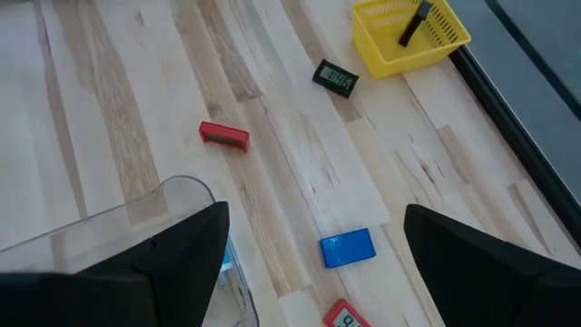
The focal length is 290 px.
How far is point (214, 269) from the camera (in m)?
0.091
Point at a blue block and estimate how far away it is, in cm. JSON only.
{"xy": [348, 247], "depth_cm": 35.7}
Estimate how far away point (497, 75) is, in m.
1.783
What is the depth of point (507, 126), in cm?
44.5
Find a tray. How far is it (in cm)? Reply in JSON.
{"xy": [410, 38], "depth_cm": 49.5}
